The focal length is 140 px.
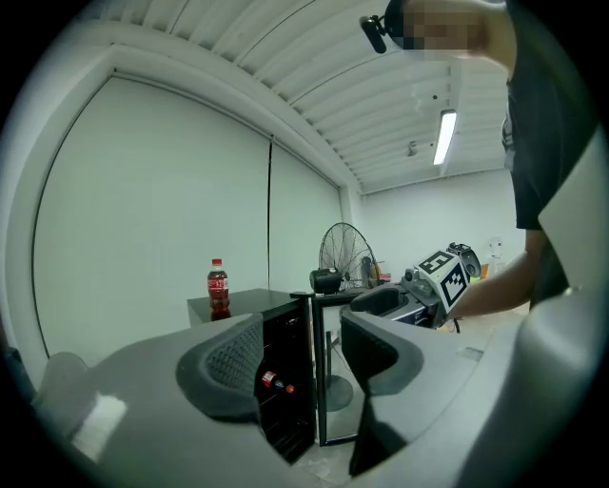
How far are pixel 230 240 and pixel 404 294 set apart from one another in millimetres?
1077

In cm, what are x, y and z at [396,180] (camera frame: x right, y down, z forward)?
(214.9, -147.3, 286.8)

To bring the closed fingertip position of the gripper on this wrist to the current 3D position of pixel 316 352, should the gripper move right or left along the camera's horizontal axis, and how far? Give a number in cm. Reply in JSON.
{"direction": "right", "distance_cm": 3.7}

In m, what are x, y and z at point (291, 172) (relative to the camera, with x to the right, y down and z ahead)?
(-0.155, -0.859, 1.639)

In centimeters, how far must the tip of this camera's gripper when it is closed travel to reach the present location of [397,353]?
7.2

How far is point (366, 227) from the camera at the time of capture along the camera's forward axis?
332.0 cm

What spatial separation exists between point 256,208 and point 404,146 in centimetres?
258.7

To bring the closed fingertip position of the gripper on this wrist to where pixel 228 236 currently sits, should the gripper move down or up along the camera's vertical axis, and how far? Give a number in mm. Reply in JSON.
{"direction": "up", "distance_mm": 103}

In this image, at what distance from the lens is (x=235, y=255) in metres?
1.02

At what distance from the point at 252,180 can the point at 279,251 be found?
707 millimetres

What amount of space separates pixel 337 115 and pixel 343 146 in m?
0.62

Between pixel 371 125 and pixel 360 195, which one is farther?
pixel 360 195

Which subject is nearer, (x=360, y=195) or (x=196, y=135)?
(x=196, y=135)

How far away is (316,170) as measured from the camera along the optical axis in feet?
6.83

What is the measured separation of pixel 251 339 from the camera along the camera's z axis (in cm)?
7.8

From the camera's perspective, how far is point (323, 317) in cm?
49.4

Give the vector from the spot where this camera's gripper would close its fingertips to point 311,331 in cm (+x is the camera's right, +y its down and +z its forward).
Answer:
(2.0, 28.8, 39.8)

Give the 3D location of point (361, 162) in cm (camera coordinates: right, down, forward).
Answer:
(108.3, -155.0, 242.9)

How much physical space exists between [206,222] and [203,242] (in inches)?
5.52

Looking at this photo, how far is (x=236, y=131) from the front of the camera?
3.474ft

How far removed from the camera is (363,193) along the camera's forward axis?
3307 mm

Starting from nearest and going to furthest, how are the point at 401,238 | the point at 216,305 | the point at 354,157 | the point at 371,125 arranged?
the point at 216,305 < the point at 371,125 < the point at 354,157 < the point at 401,238

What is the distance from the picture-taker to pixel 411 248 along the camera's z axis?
276.4 centimetres

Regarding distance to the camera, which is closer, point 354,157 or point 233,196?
point 233,196

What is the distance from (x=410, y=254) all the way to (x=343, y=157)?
8.163 ft

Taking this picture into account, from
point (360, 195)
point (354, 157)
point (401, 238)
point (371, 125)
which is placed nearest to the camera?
point (371, 125)

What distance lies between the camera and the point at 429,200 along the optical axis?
259.5 cm
